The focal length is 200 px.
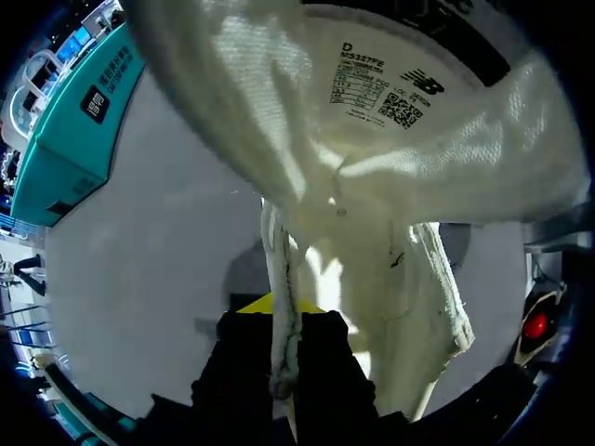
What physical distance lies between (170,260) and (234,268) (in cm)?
6.8

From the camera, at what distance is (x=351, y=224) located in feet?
0.501

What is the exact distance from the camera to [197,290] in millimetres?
156

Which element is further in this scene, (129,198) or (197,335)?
(129,198)

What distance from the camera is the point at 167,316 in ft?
0.497

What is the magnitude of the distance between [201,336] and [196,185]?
14.6 cm

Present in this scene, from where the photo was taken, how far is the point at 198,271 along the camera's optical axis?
0.160 metres

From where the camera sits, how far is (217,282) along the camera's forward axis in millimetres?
158

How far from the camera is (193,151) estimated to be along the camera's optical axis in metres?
0.183

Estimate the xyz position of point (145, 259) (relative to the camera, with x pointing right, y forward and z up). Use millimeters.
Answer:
(-153, 163, -39)

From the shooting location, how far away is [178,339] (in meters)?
0.147

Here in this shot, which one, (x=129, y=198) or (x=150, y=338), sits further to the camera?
(x=129, y=198)

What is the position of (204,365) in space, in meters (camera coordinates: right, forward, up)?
(-0.085, 0.141, -0.141)

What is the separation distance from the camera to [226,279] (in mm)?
158

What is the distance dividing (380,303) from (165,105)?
14.00 inches

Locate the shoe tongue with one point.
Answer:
(372, 120)
